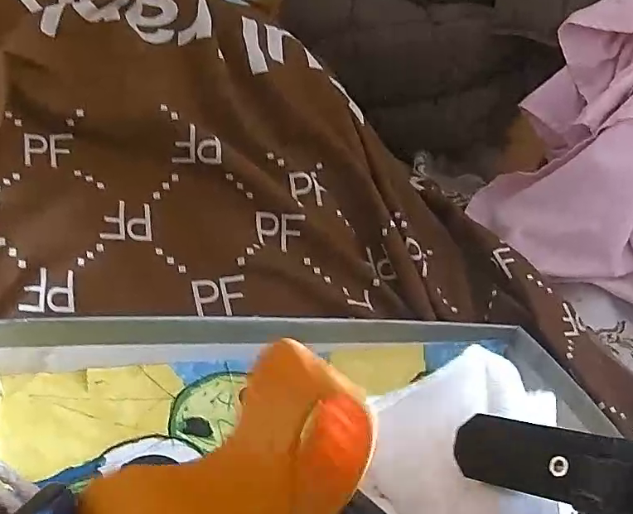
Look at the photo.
(1) Who's farther from the camera here, the surface at [15, 83] or the surface at [485, 72]? Reply in plain English.
Solution: The surface at [485, 72] is farther.
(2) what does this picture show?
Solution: it shows a grey box holding a white cloth, with an orange gripper part over it and brown, pink and dark fabrics behind.
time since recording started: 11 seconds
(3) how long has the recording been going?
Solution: it's been going for 11 seconds.
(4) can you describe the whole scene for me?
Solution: a shallow grey box with a colourful painted or printed inside sits at the bottom of the view, with a folded white cloth in it. an orange gripper finger and a black strap-like piece reach in over the box. behind it there's a brown fabric with a white pf pattern, some pink fabric on the right and a dark quilted material at the back.
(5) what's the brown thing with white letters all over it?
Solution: a piece of patterned fabric
